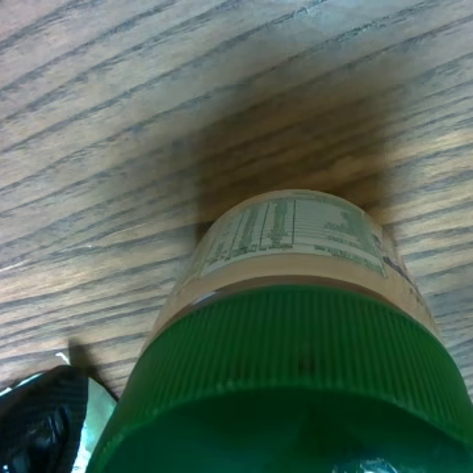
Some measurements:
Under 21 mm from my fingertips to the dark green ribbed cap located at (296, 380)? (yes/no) no
